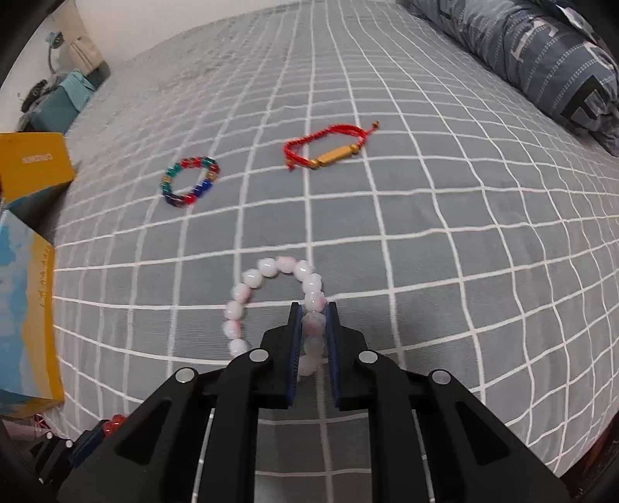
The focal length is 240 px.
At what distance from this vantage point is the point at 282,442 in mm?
101

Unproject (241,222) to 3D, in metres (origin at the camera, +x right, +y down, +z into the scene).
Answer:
(-0.053, -0.021, 0.164)

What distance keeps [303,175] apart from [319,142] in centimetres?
4.1

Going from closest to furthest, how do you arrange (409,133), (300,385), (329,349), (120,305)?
(329,349) → (300,385) → (120,305) → (409,133)

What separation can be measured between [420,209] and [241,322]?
142mm

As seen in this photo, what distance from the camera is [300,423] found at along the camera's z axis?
0.351 feet

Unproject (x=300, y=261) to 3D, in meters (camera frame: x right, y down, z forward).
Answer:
(-0.009, 0.006, 0.145)

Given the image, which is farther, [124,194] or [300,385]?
[124,194]

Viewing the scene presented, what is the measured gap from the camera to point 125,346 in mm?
130

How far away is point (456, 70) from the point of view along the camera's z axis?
11.75 inches

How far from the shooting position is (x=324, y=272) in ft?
0.476

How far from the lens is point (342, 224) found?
0.517ft

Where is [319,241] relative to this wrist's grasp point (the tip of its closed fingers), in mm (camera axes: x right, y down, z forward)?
(1, -43, 25)

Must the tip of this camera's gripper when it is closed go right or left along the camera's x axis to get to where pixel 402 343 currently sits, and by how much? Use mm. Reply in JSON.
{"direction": "right", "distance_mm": 48}

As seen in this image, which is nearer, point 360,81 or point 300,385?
point 300,385

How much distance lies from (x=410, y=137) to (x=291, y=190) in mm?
124

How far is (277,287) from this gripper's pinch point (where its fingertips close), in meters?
0.032

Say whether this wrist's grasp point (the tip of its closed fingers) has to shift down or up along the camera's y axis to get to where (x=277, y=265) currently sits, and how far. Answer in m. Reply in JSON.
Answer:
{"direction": "up", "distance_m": 0.028}

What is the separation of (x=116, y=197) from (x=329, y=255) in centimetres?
25.9

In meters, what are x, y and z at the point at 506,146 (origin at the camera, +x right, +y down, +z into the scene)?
(0.207, -0.115, 0.178)

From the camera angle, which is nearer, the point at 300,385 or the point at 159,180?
the point at 300,385

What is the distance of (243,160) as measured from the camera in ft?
0.638

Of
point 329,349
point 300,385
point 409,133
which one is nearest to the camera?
point 329,349

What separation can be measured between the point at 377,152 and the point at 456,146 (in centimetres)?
8.4

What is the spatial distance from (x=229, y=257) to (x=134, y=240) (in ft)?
0.354

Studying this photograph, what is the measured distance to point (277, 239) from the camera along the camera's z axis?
0.512ft

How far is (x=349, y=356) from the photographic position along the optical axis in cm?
8.1
